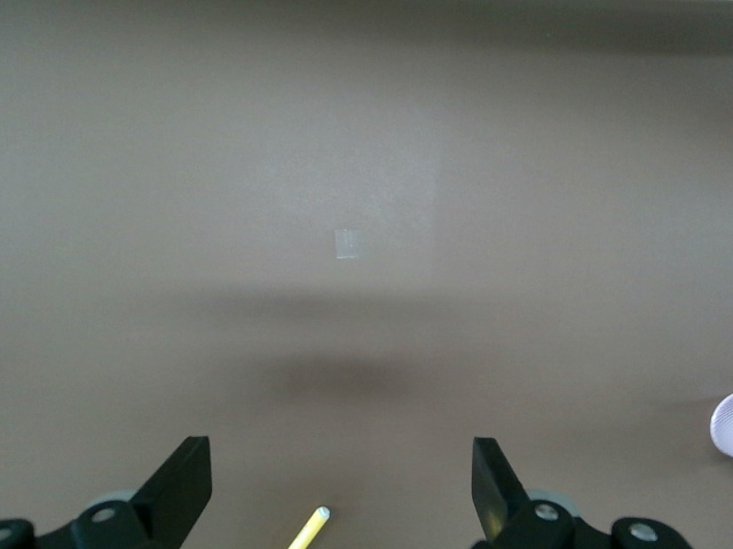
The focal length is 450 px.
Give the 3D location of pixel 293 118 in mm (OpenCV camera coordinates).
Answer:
(-77, -163, 449)

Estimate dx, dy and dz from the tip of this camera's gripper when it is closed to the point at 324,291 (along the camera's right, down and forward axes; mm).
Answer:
(-37, -50, 304)

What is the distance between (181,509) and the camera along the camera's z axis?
0.128m

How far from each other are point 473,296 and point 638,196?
0.689 ft

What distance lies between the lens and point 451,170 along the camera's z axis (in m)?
0.463

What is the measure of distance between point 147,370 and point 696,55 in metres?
0.669

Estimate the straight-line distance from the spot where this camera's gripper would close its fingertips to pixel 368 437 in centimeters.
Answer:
34.2

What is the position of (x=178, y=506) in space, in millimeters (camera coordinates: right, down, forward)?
(-55, 65, 126)

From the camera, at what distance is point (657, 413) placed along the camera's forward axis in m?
0.505

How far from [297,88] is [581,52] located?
0.297 metres

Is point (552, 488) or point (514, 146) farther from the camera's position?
point (552, 488)

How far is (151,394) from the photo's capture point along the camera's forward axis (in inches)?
18.49

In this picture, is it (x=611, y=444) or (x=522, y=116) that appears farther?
(x=611, y=444)

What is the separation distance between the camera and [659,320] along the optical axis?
0.493 metres

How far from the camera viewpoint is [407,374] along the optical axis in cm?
48.3

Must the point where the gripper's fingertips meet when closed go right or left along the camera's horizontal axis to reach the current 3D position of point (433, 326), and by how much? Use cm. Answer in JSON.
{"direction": "right", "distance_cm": 7.9}

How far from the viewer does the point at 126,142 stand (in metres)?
0.442

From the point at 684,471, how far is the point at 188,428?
56.8cm

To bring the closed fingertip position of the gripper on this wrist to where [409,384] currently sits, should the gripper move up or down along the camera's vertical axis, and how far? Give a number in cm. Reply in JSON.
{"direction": "down", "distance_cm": 5.3}

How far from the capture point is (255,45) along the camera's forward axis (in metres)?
0.439

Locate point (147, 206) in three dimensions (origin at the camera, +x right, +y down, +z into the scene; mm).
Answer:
(-227, -74, 449)

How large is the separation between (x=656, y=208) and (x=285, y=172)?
40.1 centimetres

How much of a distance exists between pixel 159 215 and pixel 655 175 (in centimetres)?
52.6

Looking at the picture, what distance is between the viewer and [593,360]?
0.494m

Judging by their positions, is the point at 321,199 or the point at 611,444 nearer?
the point at 321,199
